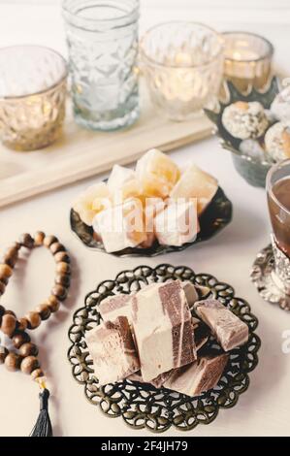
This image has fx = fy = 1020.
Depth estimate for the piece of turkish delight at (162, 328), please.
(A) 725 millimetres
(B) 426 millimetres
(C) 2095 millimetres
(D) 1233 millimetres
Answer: (A) 725 millimetres
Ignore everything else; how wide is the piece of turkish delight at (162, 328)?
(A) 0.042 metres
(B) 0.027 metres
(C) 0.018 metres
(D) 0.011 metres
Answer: (A) 0.042 metres
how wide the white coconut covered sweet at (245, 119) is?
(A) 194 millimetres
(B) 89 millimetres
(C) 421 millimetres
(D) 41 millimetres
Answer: (D) 41 millimetres
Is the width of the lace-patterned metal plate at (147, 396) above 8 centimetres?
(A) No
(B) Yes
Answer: (B) Yes
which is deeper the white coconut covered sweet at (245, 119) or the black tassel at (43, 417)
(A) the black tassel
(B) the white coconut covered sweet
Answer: (B) the white coconut covered sweet
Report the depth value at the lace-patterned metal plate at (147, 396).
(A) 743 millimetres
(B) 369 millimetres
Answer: (A) 743 millimetres
